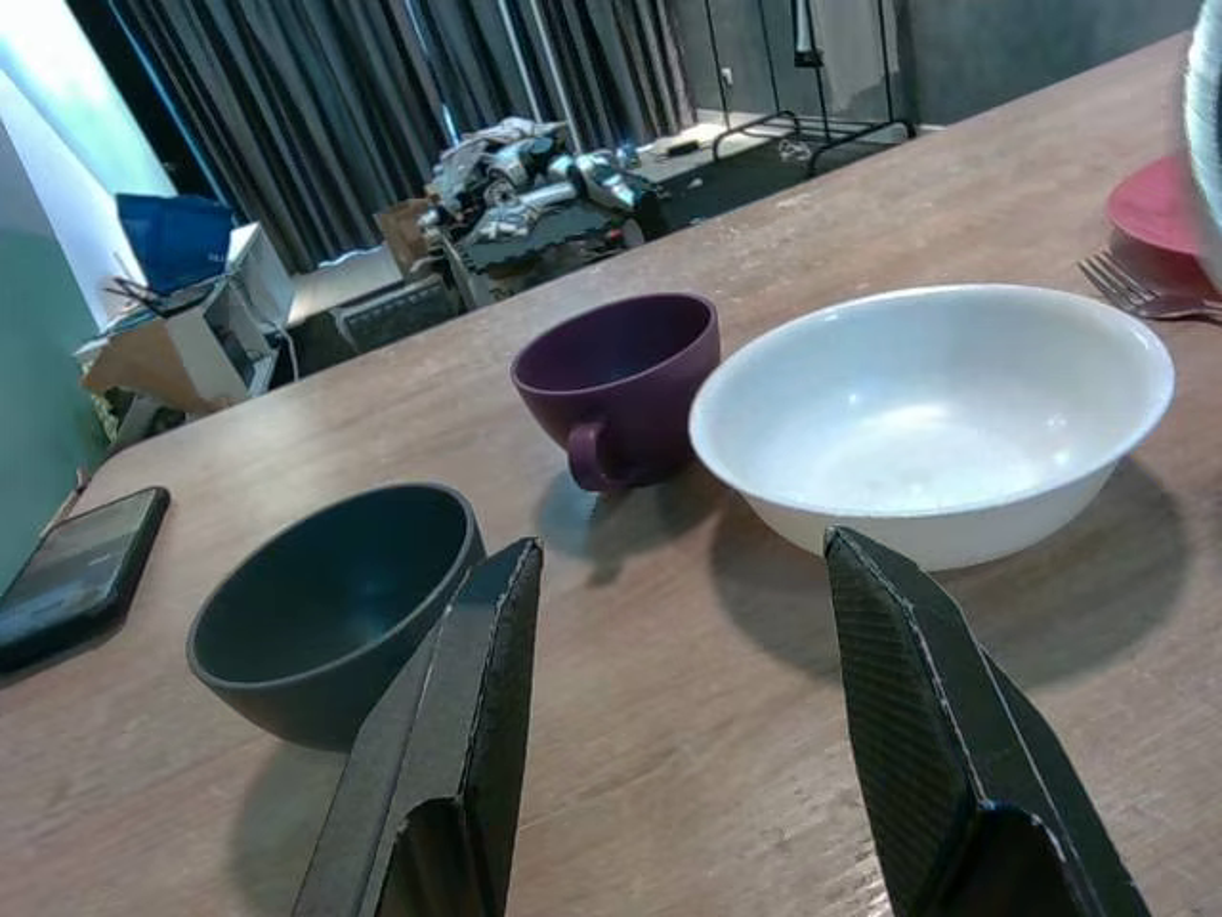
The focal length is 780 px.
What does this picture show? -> It shows an open gripper above a wooden table with bowls, a cup and a few other items, in a cluttered room with grey curtains.
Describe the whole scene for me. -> A dark two-fingered gripper reaches over a wooden table that holds a dark bowl, a purple cup, a white bowl and a phone-like device, with a fork and something red at the right edge. Behind the table is a cluttered room with long grey curtains, a heaped pile of items and a black metal stand.
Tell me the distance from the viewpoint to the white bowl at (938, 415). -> about 12.6 inches
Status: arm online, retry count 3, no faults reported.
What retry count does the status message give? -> The retry count is 3.
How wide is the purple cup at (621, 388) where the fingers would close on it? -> about 3.2 inches
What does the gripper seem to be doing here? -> It seems to be getting ready to handle the dishes on the table, though it isn't clear which one.
